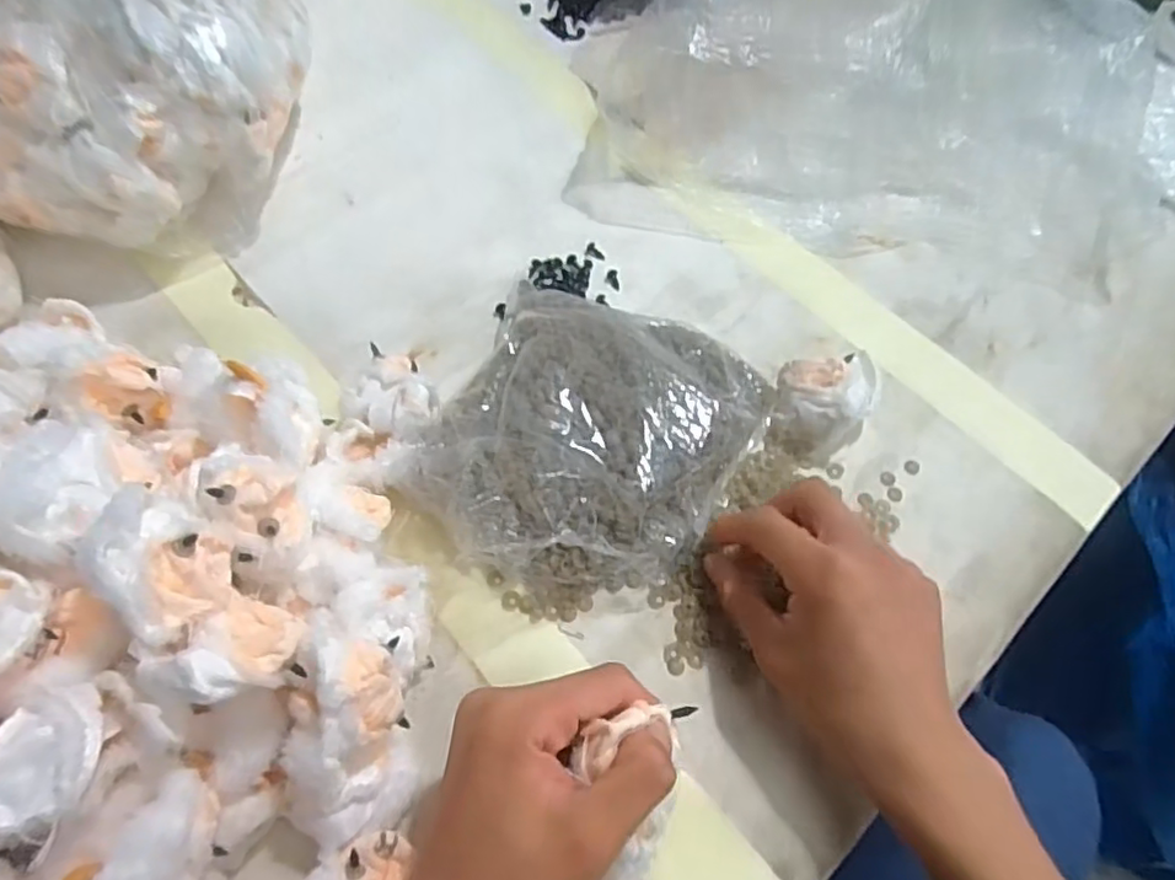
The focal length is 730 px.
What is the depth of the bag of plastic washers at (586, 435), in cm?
41.4
